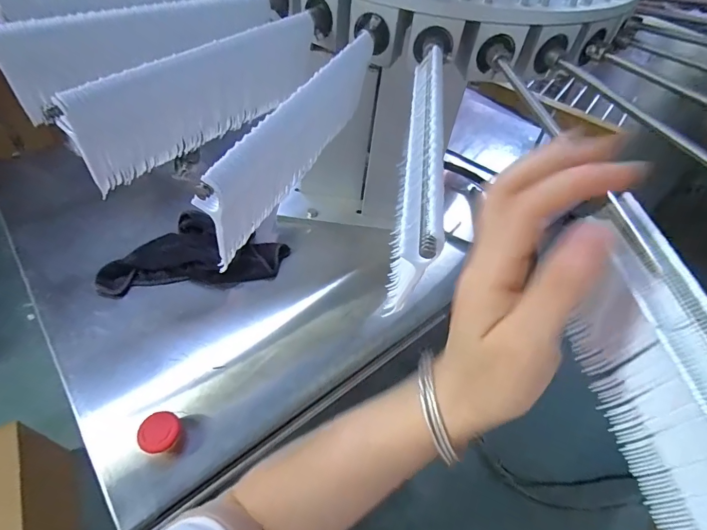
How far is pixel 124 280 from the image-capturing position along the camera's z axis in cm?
48.8

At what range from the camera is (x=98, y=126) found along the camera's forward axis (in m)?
0.233

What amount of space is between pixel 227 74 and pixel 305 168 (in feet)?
0.303

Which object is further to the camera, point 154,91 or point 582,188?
point 154,91

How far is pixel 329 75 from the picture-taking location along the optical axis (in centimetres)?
27.0

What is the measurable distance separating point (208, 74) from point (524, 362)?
0.909ft

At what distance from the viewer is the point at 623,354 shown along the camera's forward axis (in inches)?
7.78

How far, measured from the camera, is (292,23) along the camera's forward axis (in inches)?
12.33

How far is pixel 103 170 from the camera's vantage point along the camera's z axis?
251 mm

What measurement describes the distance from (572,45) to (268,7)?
0.887 feet

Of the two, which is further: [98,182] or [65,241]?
[65,241]

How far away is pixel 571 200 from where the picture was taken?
6.68 inches

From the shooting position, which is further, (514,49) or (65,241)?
(65,241)

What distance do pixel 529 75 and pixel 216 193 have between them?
0.298 meters

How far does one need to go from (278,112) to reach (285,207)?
0.389 m

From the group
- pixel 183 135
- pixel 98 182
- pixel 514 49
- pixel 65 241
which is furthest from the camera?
pixel 65 241

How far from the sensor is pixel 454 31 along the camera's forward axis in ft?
1.005

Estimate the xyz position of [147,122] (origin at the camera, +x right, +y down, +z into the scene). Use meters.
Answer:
(-0.139, -0.096, 0.260)

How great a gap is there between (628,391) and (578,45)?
0.976 feet

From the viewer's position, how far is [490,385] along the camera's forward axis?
0.579 ft

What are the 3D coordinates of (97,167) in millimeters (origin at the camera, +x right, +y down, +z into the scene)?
(-163, -62, 245)

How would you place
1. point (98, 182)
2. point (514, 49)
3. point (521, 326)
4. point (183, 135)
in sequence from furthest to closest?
point (514, 49) → point (183, 135) → point (98, 182) → point (521, 326)

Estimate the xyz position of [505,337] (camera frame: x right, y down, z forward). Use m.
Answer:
(0.066, 0.031, 0.166)
